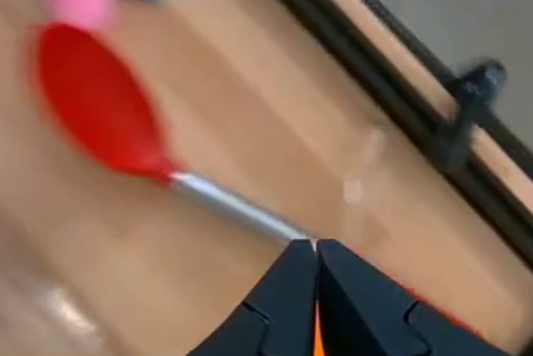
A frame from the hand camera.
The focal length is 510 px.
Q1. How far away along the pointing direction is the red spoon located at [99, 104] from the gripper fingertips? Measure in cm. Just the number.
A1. 18.2

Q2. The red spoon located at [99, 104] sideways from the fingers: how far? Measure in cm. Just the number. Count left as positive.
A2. 11.0

